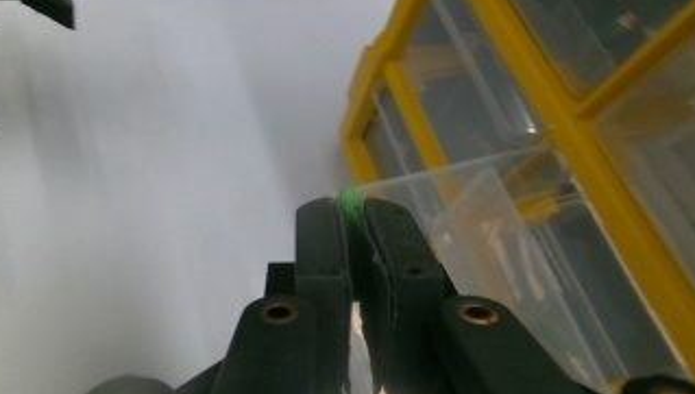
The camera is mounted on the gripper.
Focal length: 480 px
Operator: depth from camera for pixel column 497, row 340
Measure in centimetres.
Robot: Its depth is about 6.5 cm.
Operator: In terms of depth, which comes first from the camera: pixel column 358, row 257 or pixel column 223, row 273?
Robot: Pixel column 358, row 257 is closer.
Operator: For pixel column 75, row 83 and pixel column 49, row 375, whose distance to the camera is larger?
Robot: Looks like pixel column 75, row 83.
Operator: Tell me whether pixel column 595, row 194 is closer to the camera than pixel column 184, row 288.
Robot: yes
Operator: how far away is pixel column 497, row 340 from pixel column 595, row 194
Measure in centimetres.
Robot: approx 15.1 cm
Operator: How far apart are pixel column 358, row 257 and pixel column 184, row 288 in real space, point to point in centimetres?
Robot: About 27.9 cm.
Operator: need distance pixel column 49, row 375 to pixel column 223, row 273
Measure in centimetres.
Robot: Just about 13.2 cm.
